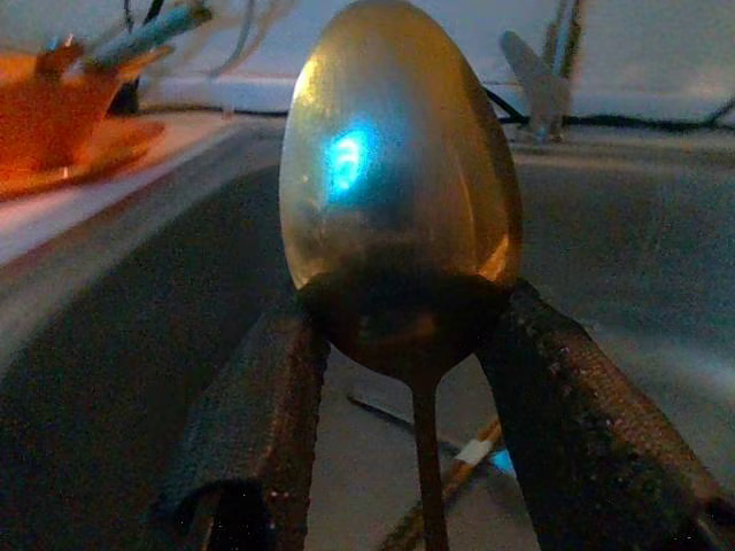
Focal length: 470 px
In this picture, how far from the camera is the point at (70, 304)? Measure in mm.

185 mm.

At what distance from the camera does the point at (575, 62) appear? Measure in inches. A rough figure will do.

16 in.

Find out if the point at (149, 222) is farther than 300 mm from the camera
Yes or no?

No.

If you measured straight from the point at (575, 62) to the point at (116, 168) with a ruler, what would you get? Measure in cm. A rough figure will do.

39 cm.

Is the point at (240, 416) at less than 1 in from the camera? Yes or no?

No.

